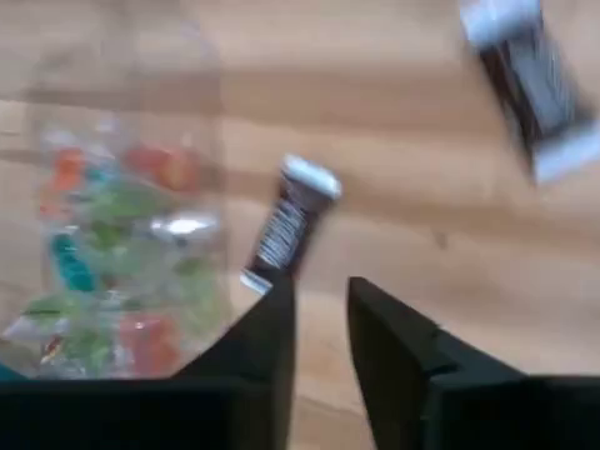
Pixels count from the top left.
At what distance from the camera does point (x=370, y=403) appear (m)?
0.086 meters
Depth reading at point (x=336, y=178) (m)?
0.216 meters
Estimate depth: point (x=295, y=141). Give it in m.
0.223 meters
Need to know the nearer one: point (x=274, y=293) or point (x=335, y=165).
point (x=274, y=293)
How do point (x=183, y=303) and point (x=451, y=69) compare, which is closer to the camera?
point (x=451, y=69)
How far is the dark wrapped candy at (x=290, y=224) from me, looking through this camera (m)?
0.224 meters
